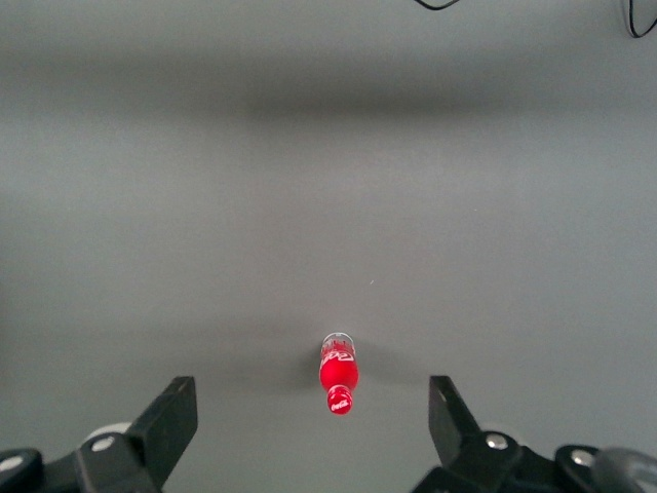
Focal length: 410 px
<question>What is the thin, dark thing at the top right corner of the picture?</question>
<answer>A piece of black cable</answer>
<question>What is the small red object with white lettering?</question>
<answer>A small bottle</answer>
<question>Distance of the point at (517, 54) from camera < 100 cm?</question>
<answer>yes</answer>
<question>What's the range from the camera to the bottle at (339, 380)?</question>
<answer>54.0 cm</answer>
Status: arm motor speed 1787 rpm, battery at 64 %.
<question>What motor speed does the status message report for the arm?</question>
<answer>The arm motor speed is reported as 1787 rpm.</answer>
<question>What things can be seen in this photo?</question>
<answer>A small red bottle on a plain grey surface, two black gripper fingers, and bits of black cable at the top.</answer>
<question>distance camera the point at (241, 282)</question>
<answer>62.9 cm</answer>
